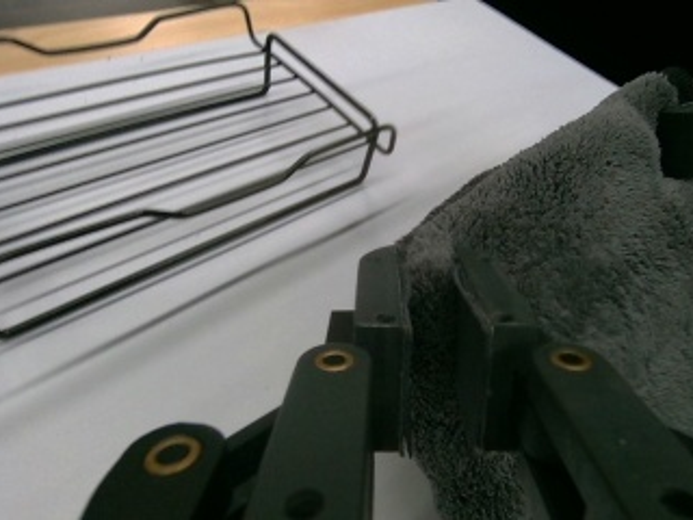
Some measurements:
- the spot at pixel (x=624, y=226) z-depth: 13 cm
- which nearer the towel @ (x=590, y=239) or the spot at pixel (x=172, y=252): the towel @ (x=590, y=239)
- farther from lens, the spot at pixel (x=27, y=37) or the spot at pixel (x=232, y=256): the spot at pixel (x=27, y=37)
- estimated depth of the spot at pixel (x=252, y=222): 25 cm
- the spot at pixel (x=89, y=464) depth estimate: 17 cm
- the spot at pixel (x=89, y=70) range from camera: 32 cm
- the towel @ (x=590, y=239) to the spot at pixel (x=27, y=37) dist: 42 cm
